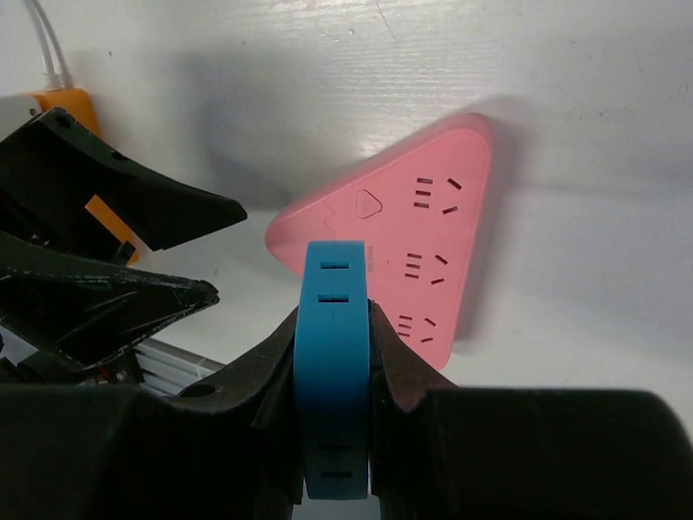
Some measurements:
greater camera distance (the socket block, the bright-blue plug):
socket block
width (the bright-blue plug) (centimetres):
1.6
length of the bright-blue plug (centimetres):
6.9
